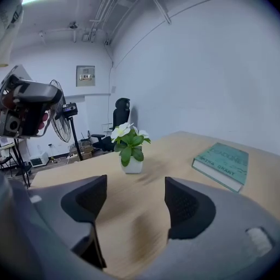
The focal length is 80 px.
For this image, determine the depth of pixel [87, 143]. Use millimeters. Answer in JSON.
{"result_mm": 1622}
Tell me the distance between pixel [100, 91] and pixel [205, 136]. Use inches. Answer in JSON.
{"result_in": 83.5}
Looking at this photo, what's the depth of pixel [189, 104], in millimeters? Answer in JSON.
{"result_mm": 627}
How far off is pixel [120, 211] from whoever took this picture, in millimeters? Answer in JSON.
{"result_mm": 130}
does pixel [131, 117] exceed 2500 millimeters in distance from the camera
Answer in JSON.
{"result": false}
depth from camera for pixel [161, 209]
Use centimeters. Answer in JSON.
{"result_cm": 13.2}
